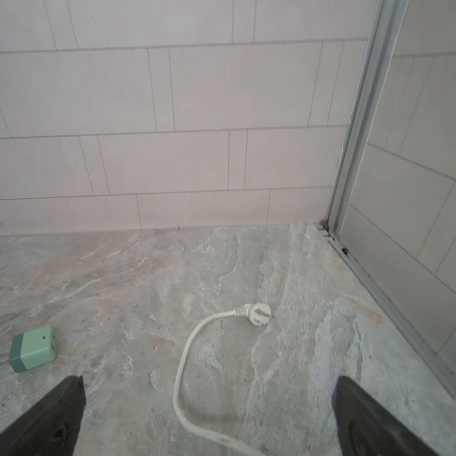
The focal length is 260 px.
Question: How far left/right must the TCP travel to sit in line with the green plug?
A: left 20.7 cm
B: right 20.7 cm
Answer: A

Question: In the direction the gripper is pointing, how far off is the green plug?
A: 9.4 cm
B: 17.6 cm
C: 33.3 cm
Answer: B

